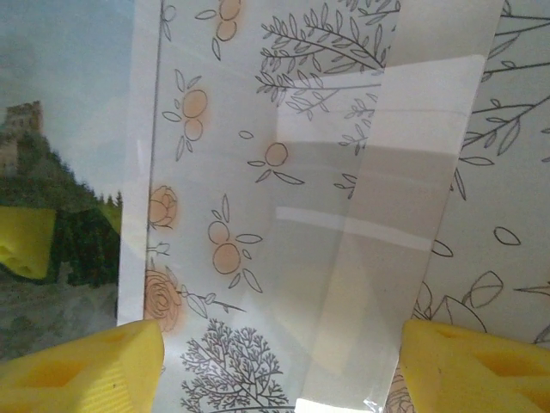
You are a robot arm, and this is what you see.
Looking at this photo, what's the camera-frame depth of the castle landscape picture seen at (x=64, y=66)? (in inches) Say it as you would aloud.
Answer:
Seven inches
